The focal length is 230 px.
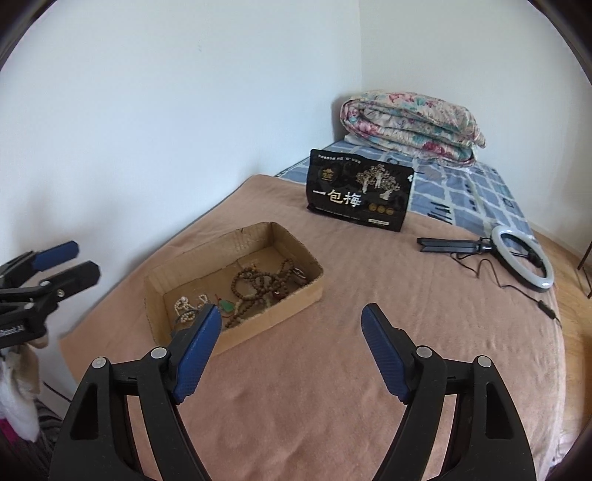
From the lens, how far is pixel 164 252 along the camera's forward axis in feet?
1.501

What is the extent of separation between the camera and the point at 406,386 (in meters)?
0.060

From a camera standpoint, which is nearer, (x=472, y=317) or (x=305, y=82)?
(x=472, y=317)

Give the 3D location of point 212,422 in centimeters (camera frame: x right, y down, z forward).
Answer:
(-10.1, 22.4, 21.2)

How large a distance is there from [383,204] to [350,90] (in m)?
1.081

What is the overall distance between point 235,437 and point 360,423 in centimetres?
15.3

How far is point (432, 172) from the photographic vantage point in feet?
2.656

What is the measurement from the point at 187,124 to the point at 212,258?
0.325 m

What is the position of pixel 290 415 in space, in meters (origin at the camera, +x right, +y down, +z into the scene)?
(-0.001, 0.207, 0.222)

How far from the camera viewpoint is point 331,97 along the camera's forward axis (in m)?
0.951

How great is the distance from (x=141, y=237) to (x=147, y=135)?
0.745 feet

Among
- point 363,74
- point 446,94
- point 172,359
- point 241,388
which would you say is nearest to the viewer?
point 172,359

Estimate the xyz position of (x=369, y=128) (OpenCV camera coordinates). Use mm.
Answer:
(383, -577, 964)

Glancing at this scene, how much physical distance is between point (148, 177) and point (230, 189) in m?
0.268

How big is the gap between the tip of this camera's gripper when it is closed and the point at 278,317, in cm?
19.5

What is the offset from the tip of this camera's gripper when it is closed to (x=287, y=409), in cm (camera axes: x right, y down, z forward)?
(-0.7, 16.5, 10.0)

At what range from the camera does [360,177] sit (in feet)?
1.516

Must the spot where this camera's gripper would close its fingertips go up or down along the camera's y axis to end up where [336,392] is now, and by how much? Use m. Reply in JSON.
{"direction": "down", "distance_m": 0.149}

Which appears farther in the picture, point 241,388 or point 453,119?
point 453,119

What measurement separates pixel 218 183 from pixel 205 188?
0.048 m

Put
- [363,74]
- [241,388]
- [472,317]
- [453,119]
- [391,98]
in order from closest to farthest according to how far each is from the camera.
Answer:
[241,388] → [472,317] → [453,119] → [391,98] → [363,74]

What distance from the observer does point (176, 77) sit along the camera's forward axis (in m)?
0.350

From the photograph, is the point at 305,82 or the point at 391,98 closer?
the point at 305,82

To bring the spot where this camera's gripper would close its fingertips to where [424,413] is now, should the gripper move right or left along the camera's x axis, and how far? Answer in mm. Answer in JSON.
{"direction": "right", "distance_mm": 37}

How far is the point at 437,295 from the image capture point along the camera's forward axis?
340 millimetres

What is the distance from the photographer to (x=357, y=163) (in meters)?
0.453

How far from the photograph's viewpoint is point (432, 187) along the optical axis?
2.297 feet
